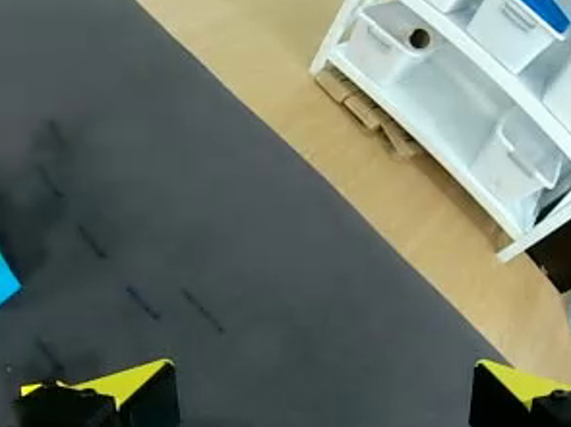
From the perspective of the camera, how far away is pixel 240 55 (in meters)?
1.58

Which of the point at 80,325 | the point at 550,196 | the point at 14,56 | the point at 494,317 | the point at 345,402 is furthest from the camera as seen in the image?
the point at 550,196

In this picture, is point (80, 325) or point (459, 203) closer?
point (80, 325)

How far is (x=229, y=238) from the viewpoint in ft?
1.15

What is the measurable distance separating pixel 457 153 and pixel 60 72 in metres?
1.38

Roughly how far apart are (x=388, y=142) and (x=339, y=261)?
1.28 meters

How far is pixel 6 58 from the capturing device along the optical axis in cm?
36.8

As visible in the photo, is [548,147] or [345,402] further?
[548,147]

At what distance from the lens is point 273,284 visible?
13.39 inches

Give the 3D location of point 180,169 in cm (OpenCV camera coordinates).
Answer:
(-9.7, -4.1, 37.0)

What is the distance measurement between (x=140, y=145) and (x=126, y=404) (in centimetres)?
32.8

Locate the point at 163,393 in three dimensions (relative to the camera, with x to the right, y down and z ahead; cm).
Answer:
(-3.2, 4.5, 9.4)

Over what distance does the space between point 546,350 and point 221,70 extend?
164.7 centimetres

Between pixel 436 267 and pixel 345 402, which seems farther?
pixel 436 267

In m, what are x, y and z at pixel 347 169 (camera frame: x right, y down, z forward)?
(0.215, -0.157, 1.422)

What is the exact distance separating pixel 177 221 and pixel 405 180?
4.142 ft

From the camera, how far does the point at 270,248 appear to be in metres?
0.36

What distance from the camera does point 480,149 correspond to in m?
1.48

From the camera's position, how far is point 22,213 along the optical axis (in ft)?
0.98

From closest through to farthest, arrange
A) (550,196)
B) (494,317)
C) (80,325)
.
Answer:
(80,325), (494,317), (550,196)

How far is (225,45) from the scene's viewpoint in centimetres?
158.2

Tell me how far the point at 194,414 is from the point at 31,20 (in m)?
0.49

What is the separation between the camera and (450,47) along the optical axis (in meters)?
1.62
